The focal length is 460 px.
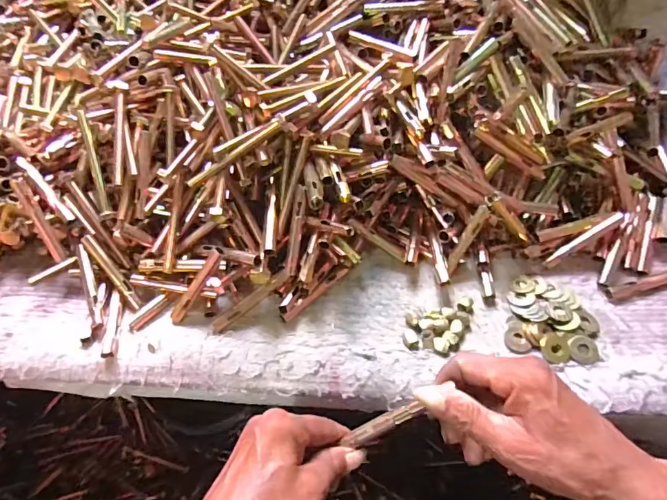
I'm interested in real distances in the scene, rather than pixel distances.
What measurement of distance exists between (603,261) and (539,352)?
0.418ft

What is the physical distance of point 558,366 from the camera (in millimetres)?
424

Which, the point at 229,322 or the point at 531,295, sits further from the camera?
the point at 531,295

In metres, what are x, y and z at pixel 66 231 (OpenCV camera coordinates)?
(-0.264, -0.018, 0.434)

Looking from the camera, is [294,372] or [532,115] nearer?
[294,372]

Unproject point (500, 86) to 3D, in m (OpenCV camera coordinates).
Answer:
(0.167, -0.165, 0.479)

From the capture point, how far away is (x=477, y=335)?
1.442ft

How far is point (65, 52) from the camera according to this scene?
0.514 m

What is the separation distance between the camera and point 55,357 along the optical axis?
1.294ft

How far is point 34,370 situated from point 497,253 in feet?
1.529

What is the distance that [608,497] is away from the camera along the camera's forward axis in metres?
0.278

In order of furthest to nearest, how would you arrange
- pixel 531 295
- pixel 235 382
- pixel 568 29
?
pixel 568 29, pixel 531 295, pixel 235 382

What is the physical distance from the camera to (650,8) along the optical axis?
594mm

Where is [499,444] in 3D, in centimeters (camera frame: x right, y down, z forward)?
(10.3, 12.2, 29.7)

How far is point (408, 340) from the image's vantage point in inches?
16.63

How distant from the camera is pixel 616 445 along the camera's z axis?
11.53 inches

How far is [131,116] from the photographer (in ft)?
1.498

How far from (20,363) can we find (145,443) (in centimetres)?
39.7

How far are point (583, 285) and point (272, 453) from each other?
0.359m

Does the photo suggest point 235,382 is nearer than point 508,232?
Yes

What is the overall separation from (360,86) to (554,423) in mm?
330

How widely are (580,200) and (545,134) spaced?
3.34 inches

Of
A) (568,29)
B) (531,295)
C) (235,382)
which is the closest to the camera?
(235,382)
